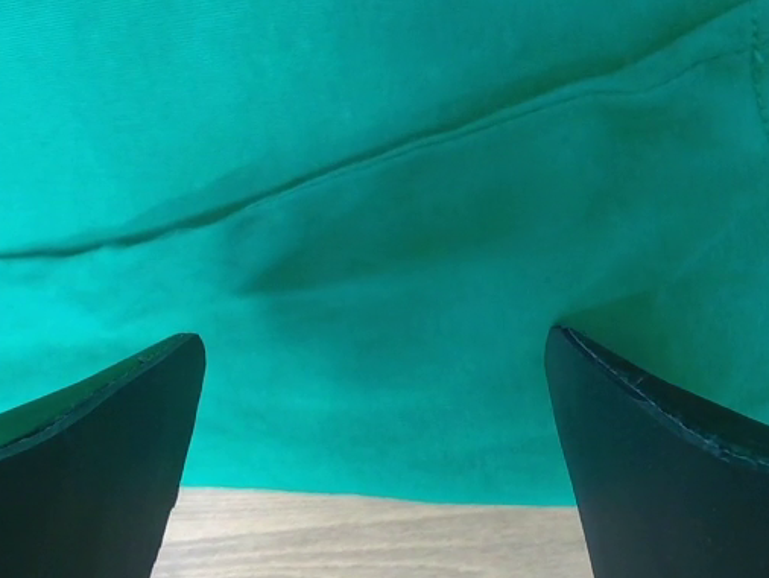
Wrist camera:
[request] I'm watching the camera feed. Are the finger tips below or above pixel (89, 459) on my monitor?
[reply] The finger tips appear above pixel (89, 459) in the 2D image.
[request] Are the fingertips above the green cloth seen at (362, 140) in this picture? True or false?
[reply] False.
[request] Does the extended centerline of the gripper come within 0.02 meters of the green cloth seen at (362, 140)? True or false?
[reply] false
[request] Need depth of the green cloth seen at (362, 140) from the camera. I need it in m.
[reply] The green cloth seen at (362, 140) sits about 0.139 meters away.
